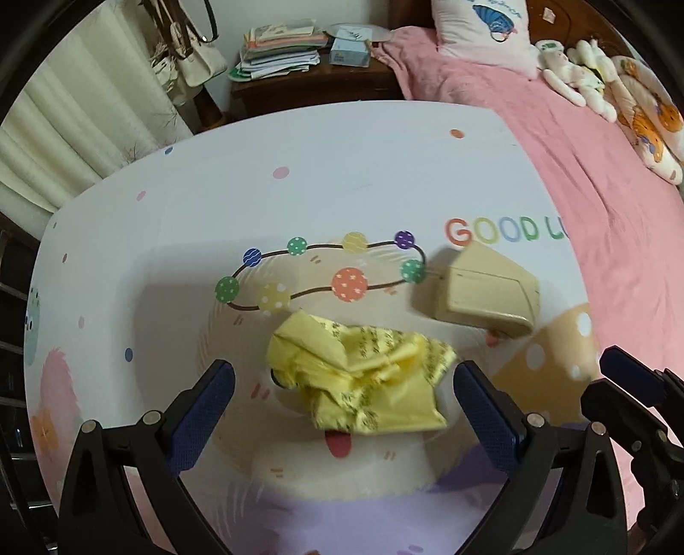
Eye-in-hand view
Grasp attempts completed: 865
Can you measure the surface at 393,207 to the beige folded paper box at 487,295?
8.2 centimetres.
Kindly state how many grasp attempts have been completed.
865 grasp attempts
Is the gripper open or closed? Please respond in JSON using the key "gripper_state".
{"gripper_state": "open"}
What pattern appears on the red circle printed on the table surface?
White polka dots
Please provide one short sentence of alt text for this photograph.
A robotic gripper is positioned above a crumpled yellow item on a printed white table beside a pink bed.
